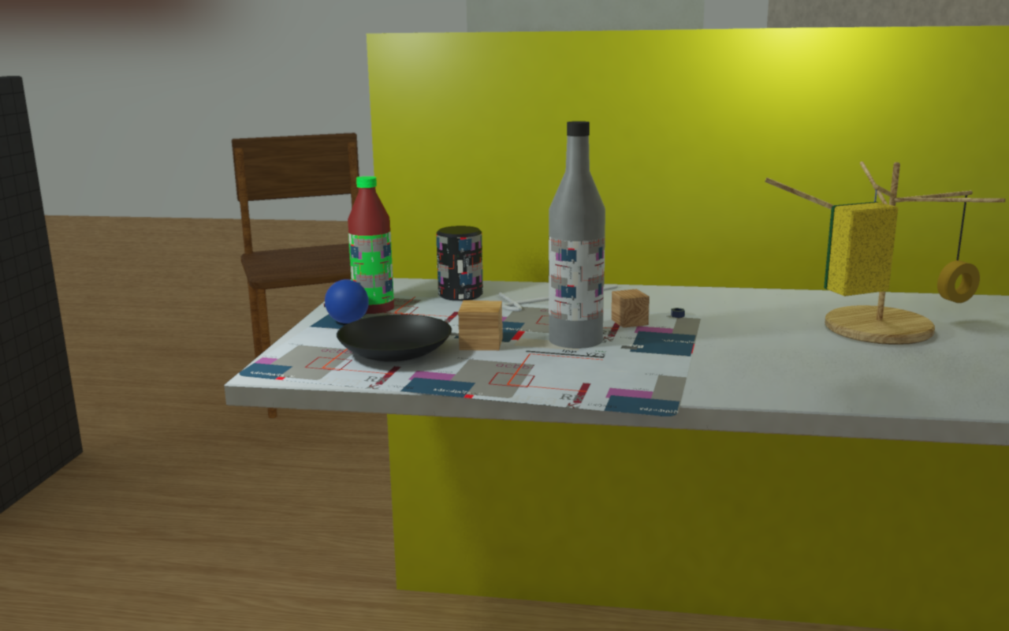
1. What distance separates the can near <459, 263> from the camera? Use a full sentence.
The can near <459, 263> sits 1.47 m from the camera.
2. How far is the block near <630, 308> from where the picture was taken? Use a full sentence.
The block near <630, 308> is at a depth of 1.34 m.
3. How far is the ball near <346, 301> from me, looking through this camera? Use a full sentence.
From where the picture was taken, the ball near <346, 301> is about 1.35 m away.
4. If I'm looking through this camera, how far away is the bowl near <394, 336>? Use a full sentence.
The distance from the camera to the bowl near <394, 336> is 1.30 m.
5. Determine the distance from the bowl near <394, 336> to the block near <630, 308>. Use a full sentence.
The block near <630, 308> lies at a distance from the bowl near <394, 336> of about 0.34 m.
